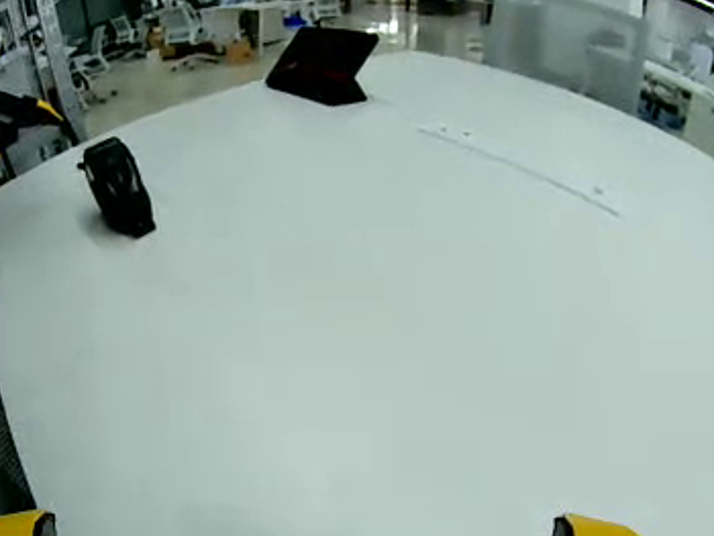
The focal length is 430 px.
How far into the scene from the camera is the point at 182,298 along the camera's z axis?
310 millimetres

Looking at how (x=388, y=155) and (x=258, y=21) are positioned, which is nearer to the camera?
(x=388, y=155)

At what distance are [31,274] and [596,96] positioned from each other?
124.3 cm

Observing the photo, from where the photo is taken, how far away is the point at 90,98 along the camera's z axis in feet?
10.936

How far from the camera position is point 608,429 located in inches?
8.95

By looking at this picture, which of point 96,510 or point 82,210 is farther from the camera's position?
point 82,210

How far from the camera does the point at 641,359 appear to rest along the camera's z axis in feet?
0.887

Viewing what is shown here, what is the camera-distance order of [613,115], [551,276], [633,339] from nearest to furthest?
[633,339], [551,276], [613,115]

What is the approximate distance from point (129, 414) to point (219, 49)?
15.739ft

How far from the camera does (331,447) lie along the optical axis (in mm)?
222

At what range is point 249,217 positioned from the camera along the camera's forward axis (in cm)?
39.4

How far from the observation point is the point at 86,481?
7.47 inches

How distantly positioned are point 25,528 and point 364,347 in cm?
22.6

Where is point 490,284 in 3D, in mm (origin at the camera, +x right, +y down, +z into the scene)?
(105, 11, 328)

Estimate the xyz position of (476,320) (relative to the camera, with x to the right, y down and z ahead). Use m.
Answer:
(0.085, 0.036, 0.297)

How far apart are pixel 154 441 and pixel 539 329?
26.8 centimetres

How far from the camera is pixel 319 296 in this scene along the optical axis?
12.35 inches

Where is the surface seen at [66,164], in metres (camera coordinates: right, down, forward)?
(-0.452, -0.178, 0.559)

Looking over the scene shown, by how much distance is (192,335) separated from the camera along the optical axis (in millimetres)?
283

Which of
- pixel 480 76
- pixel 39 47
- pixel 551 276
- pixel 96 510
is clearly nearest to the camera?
pixel 96 510

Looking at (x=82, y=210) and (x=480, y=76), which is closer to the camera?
(x=82, y=210)

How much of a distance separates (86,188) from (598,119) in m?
0.846

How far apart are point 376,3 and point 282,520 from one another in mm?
6304
